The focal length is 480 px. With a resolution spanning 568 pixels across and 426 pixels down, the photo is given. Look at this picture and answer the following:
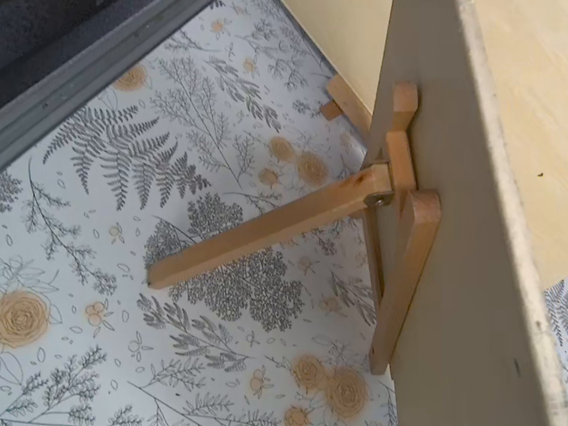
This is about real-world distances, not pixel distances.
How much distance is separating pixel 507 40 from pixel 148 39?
14.74 inches

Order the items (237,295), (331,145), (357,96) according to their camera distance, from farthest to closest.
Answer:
(331,145) > (357,96) > (237,295)

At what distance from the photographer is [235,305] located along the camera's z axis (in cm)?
45.2

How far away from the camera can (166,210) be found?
18.12 inches

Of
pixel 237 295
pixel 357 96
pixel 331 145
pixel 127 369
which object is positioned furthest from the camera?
pixel 331 145

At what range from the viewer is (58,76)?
510 mm

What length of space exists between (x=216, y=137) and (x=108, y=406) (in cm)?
25.3

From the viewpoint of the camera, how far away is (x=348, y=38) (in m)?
0.52

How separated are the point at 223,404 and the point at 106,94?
29.2 cm

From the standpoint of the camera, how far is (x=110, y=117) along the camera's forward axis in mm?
472

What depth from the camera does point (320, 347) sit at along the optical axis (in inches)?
18.47

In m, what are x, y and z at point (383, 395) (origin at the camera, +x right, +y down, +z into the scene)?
(0.098, 0.164, 0.476)

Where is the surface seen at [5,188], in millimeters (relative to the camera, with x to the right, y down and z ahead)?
(-228, -20, 414)

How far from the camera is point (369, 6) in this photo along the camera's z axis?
0.50 m

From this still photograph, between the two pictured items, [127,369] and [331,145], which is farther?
[331,145]

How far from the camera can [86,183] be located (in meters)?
0.44

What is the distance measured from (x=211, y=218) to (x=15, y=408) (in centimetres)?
20.6

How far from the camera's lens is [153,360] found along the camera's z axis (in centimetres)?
41.0

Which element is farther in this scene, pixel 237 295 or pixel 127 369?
pixel 237 295

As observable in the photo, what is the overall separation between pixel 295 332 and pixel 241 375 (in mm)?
64

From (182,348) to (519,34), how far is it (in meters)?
0.41

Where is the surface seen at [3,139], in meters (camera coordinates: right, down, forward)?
(-0.251, -0.063, 0.451)
